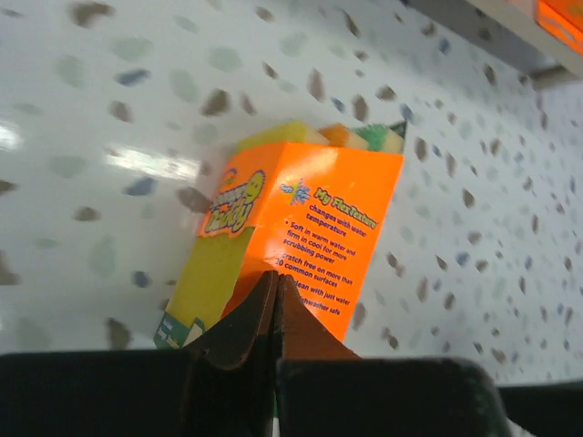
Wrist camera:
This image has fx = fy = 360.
### Kindly provide the distance between pixel <422, 195> and pixel <531, 279>.
(A) 204 millimetres
(B) 114 millimetres
(A)

### how far is pixel <569, 111> from pixel <384, 289> in real life
(A) 631 millimetres
(B) 355 millimetres
(B)

### Depth check: is pixel <569, 111> in front of pixel <117, 25> from the camera's point of view?
(A) No
(B) Yes
(A)

### please estimate depth for pixel <384, 289>
(A) 29 millimetres
(B) 280 millimetres
(C) 62 millimetres
(D) 132 millimetres
(B)

